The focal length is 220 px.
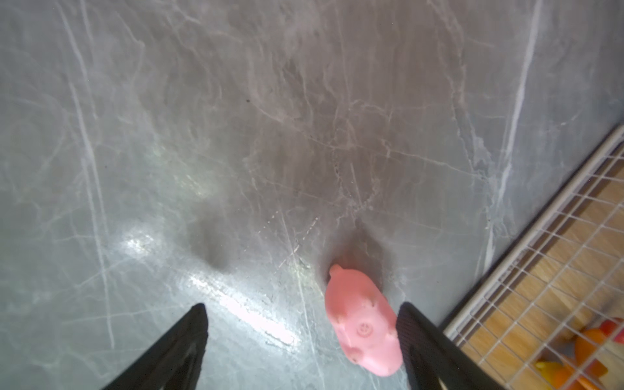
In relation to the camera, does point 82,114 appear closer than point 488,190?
Yes

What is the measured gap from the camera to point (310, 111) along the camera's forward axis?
0.101 m

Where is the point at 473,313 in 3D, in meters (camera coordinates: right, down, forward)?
(0.107, 0.072, 0.138)

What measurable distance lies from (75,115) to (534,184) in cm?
23.5

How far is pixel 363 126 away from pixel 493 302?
12.8 cm

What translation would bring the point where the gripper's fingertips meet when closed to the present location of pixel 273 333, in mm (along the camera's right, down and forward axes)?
(-17, 25, 32)

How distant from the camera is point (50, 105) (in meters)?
0.086

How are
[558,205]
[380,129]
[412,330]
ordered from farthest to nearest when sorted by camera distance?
[558,205] → [380,129] → [412,330]

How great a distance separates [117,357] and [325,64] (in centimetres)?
17.3

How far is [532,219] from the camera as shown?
5.37 inches

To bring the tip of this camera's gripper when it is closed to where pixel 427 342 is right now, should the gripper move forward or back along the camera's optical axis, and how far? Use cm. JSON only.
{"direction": "back", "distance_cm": 2.0}

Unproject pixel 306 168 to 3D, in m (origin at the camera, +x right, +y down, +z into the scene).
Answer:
(0.001, -0.011, 0.107)

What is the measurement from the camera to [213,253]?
0.109 m

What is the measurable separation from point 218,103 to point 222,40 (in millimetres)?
23

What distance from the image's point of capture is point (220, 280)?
113mm

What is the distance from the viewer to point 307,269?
12.0 centimetres

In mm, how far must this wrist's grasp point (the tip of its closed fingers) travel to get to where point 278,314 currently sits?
35

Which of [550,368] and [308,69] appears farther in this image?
[550,368]

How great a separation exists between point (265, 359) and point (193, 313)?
6.8cm

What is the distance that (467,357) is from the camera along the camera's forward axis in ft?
0.211

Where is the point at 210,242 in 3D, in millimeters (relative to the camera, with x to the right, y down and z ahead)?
(-46, 24, 108)

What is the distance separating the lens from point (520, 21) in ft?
0.351

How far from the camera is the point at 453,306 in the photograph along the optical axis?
14.3cm

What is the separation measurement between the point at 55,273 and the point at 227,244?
77mm

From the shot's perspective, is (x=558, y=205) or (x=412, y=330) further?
(x=558, y=205)

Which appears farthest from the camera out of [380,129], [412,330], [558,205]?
[558,205]

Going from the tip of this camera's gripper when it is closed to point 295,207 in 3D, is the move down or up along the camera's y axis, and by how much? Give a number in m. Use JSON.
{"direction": "up", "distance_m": 0.043}
